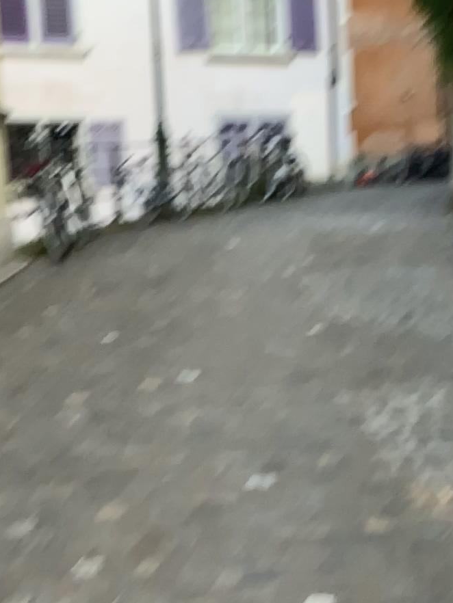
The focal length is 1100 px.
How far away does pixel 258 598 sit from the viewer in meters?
2.96

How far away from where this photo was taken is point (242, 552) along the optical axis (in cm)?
327

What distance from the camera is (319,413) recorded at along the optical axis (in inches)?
183

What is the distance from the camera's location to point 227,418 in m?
4.59
